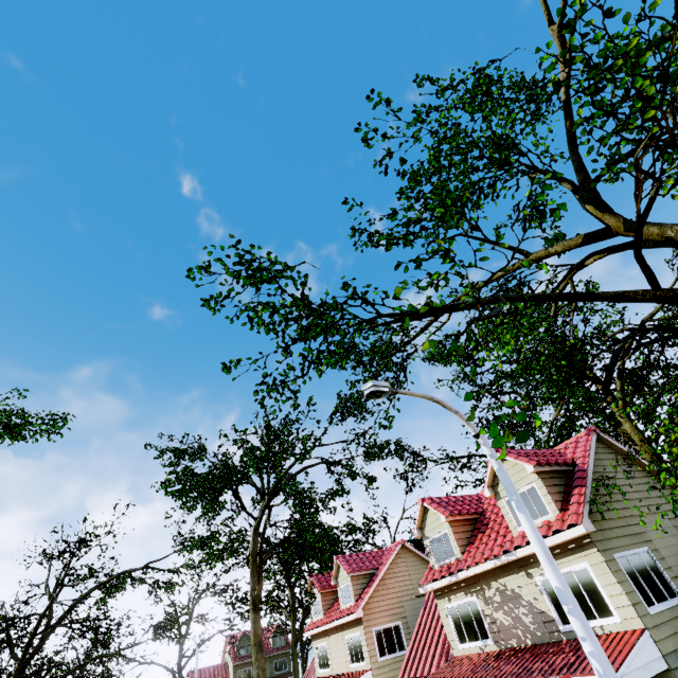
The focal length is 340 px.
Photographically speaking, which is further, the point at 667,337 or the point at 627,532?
the point at 627,532

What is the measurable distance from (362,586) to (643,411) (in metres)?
25.0

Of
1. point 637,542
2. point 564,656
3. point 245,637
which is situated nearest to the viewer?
point 564,656

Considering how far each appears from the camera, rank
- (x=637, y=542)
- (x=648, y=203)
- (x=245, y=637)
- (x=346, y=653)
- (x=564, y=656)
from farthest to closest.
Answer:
1. (x=245, y=637)
2. (x=346, y=653)
3. (x=637, y=542)
4. (x=564, y=656)
5. (x=648, y=203)

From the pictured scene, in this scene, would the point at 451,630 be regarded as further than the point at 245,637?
No

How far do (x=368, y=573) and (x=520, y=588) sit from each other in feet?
41.5

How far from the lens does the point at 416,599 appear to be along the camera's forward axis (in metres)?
21.3

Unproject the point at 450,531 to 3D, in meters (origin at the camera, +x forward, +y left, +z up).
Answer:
(14.62, -4.82, -8.30)

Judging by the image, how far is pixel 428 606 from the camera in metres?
18.8

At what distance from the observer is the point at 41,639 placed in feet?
54.5

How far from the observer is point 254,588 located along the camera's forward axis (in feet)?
103

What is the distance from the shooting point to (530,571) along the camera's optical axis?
11414mm

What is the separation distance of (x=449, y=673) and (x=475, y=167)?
18.0m

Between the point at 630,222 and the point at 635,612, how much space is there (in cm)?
1042

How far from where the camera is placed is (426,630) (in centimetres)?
1741

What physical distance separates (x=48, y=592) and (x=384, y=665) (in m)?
18.8

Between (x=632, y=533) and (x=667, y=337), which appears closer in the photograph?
(x=667, y=337)

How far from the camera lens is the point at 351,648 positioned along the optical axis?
1998 cm

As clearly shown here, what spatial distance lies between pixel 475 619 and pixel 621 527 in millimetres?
6470

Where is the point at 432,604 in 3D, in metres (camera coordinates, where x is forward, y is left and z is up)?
(18.81, -5.20, -14.73)

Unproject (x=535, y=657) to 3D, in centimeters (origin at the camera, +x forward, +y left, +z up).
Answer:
(1005, -583, -944)

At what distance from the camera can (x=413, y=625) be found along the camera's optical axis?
20250mm

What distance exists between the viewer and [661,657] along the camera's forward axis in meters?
8.29
